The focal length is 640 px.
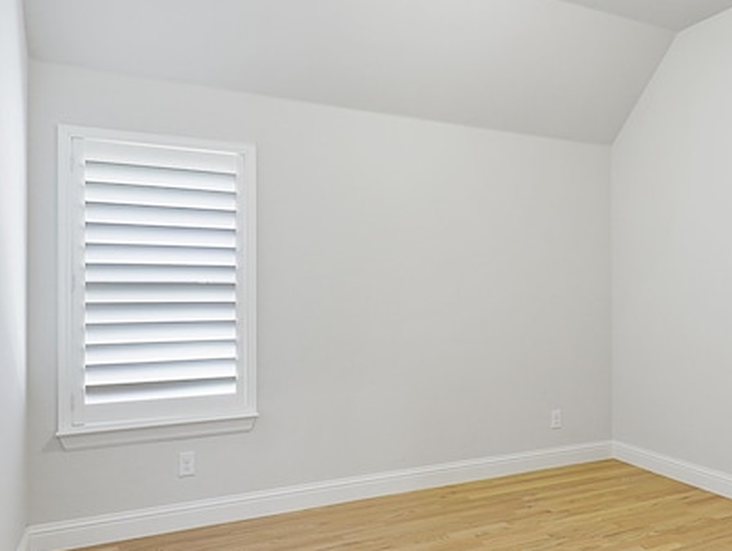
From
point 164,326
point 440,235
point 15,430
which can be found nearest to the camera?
point 15,430

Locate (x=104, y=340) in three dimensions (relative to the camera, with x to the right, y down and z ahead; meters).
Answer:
(-1.23, 0.31, 3.23)

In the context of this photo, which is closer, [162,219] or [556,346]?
[162,219]

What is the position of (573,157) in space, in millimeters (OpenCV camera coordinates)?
(1464, -833, 4357)

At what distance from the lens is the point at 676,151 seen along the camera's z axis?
3.91 meters

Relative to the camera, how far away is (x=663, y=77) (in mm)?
4004

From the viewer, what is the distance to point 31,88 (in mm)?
3213

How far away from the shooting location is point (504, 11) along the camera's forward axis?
11.5ft

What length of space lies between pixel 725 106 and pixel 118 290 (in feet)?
11.5

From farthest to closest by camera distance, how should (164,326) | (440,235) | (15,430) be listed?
(440,235), (164,326), (15,430)

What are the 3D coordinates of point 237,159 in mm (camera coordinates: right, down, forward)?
(-661, -611, 3491)

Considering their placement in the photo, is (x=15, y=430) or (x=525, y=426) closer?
(x=15, y=430)

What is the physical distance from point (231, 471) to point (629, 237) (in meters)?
2.99

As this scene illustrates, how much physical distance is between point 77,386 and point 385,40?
7.64ft

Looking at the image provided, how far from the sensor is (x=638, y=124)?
421 cm

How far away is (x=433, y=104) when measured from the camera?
3873 millimetres

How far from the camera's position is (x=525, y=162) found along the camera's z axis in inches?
166

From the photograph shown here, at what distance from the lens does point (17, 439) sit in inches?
110

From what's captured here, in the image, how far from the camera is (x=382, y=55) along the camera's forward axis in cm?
355

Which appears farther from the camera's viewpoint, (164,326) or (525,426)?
(525,426)

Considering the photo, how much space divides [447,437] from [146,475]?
5.66 feet

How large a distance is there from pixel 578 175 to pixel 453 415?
6.21 feet

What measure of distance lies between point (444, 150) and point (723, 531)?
2656 mm
